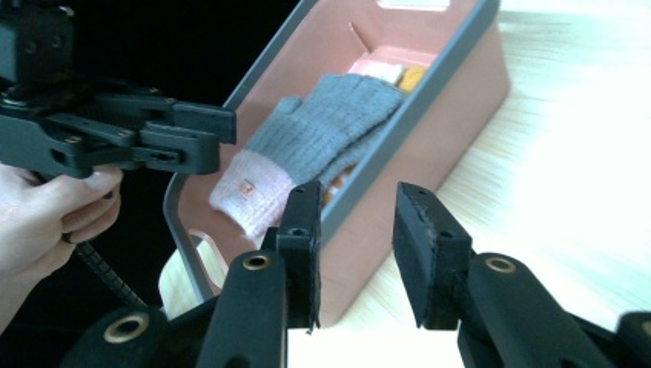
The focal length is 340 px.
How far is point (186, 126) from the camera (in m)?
0.22
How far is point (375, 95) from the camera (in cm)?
24.7
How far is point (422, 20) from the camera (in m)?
0.27
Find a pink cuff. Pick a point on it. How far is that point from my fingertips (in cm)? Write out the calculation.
Where the fingertips would meet: pixel (351, 203), depth: about 11.2 cm
Pink cuff: pixel (254, 186), depth: about 24.1 cm
Ahead = object depth - fingertip depth = 24.1 - 11.2 = 12.9 cm
Right of the fingertips: about -6.0 cm
Down from the fingertips: about -0.5 cm
Straight-line distance = sqrt(ahead^2 + right^2 + down^2) = sqrt(12.9^2 + (-6.0)^2 + (-0.5)^2) = 14.2 cm
